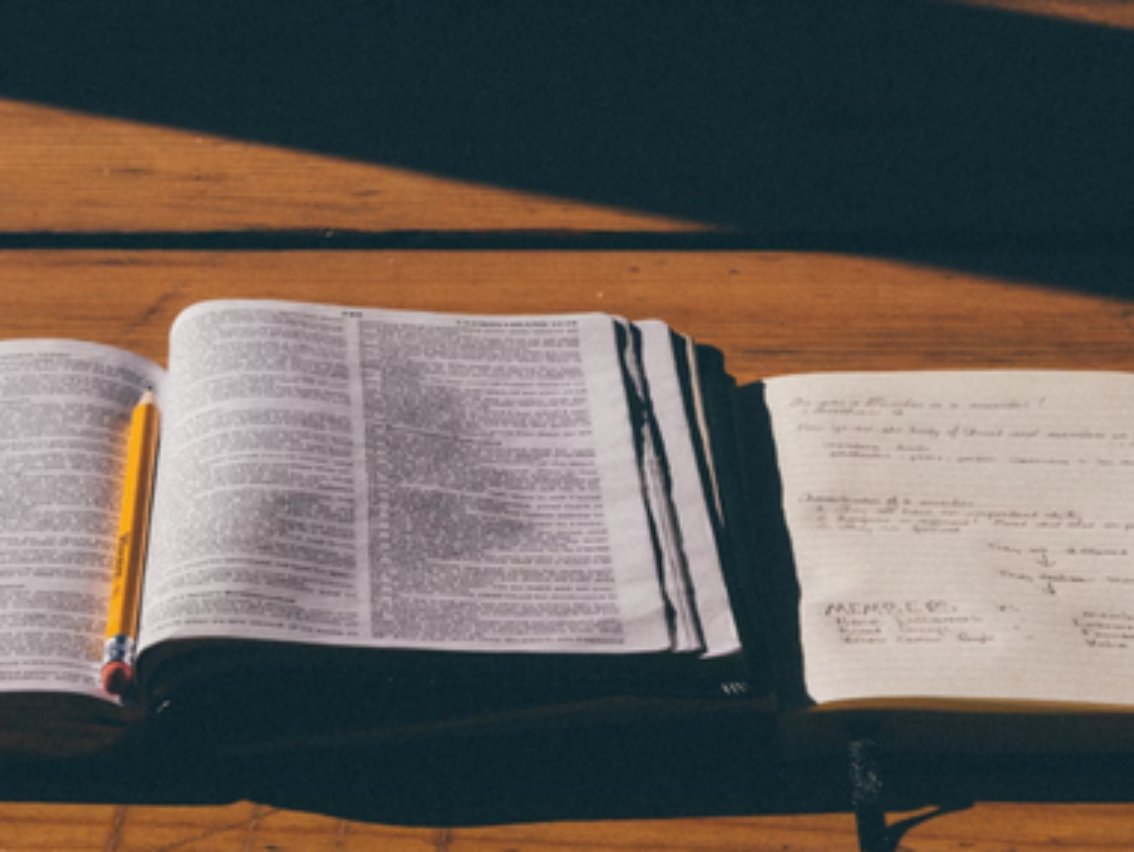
Depth check: is the lined notebook page @ x=1040, y=544 in front of the spot at x=621, y=274 from the camera's point of view? Return a boolean.
=> True
Give an estimate of the distance between the lined notebook page @ x=1040, y=544 and the yellow pencil @ x=132, y=550. Measure in cm. Digits only.
=> 24.8
For this image, is the yellow pencil @ x=132, y=550 less than 20 centimeters away from the camera? Return a boolean.
=> False
How far does the camera sit from the spot at x=924, y=313 (cm)? Digits only.
=> 57.5
The spot at x=621, y=274 and the spot at x=1079, y=336: distance (cm)? Digits only.
=> 15.1
Give me the depth of the spot at x=48, y=289. Measure in cm. Digits only.
=> 57.9
How far away does the spot at x=1079, y=336 sit from the point where this was shot (cm)? Digits only.
=> 56.4
